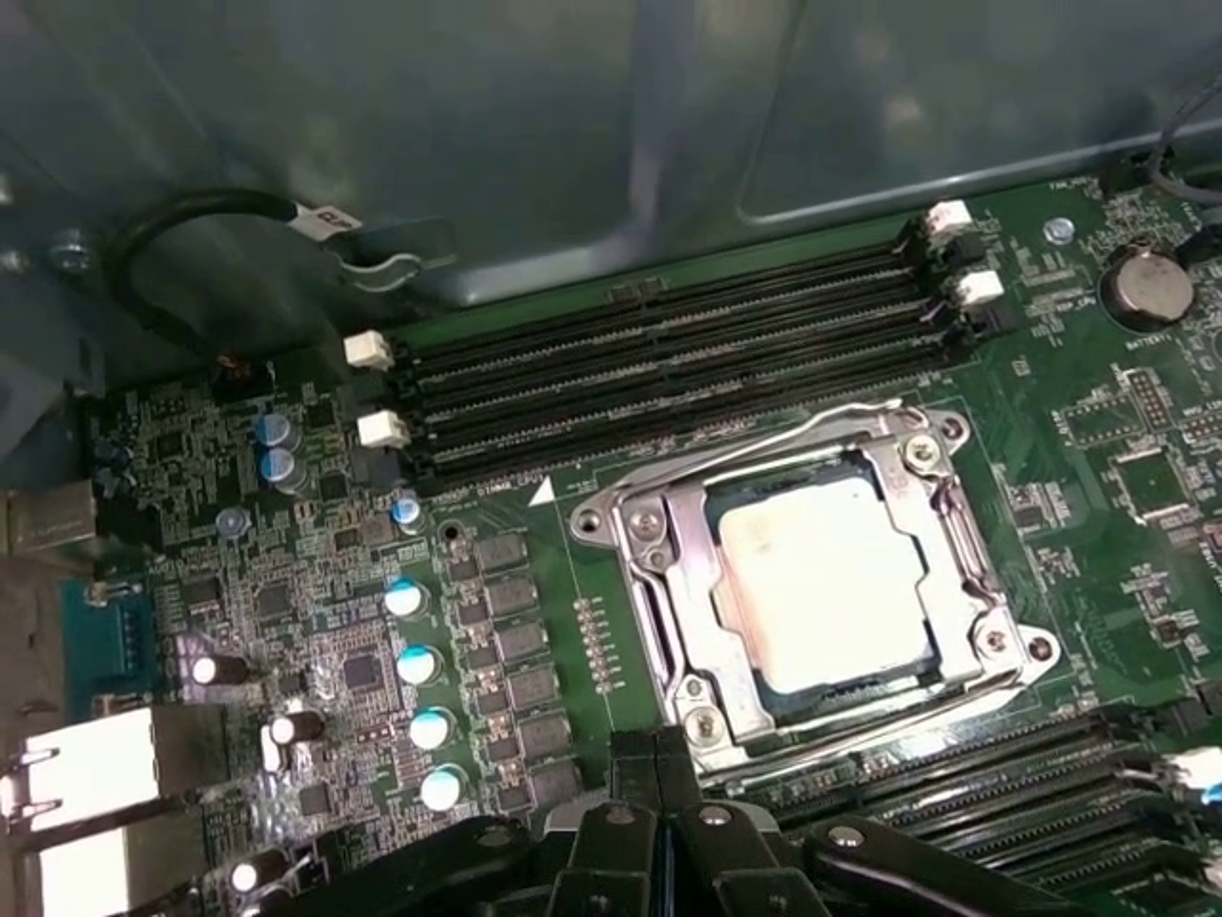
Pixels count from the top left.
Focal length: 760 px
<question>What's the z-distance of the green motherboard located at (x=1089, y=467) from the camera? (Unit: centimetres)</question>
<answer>18.9</answer>
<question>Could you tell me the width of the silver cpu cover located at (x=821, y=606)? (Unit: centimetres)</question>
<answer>8.2</answer>
